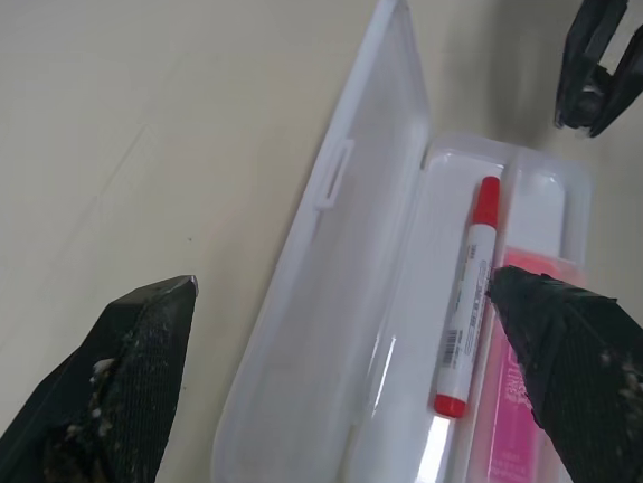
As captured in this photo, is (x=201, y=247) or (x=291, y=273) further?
(x=201, y=247)

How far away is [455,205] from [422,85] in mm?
66

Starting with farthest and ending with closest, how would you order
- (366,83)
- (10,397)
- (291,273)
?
(10,397) > (366,83) > (291,273)

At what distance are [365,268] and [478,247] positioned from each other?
0.060 metres

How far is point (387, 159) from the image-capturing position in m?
0.220

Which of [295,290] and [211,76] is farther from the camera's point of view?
[211,76]

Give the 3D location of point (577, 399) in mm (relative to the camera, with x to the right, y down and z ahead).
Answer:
(42, 26, 72)

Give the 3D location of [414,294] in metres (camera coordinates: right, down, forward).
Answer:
(0.047, 0.027, 0.224)

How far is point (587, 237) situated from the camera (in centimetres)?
23.3

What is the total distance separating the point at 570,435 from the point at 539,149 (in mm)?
218

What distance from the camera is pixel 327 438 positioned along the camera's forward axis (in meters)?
0.192

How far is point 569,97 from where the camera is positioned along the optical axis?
0.637ft

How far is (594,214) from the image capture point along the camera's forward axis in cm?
23.8

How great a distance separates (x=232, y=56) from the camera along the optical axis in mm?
300

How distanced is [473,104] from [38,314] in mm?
279

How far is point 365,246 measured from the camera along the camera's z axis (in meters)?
0.206

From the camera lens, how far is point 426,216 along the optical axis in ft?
0.791

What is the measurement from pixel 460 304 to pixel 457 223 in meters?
0.049

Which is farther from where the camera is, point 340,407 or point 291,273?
point 340,407

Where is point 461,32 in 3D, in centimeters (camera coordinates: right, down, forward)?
(9.2, -13.8, 29.4)

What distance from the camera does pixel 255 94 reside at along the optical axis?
286 millimetres

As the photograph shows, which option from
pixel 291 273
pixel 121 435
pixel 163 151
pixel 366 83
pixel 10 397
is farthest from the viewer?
pixel 163 151
